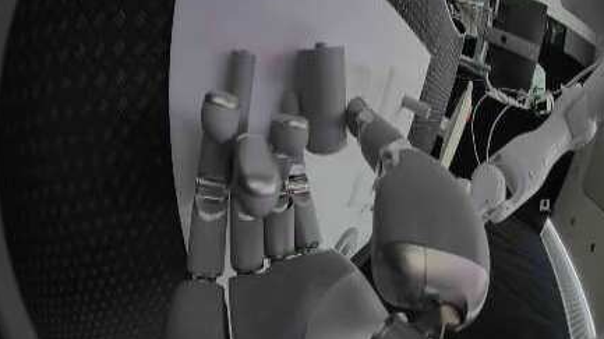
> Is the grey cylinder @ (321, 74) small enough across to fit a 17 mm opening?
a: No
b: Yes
a
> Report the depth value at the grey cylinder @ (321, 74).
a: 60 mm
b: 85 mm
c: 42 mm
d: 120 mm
d
